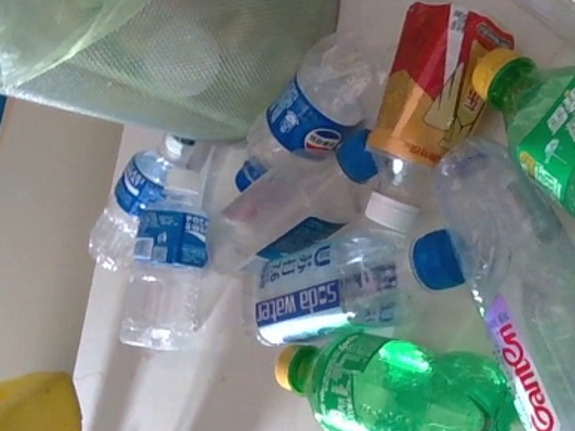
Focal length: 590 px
If the camera were centred on the yellow cap at (492,61) and should pan to centre the green bottle at (390,396), which pan direction would be an error, left or right? Answer: right
Is the green bottle at (390,396) lost if only the right half of the frame is kept? Answer: no
Listing them left to right as the camera sees them, which should I name first, the yellow cap at (492,61) or the white cap at (387,210)? Answer: the white cap
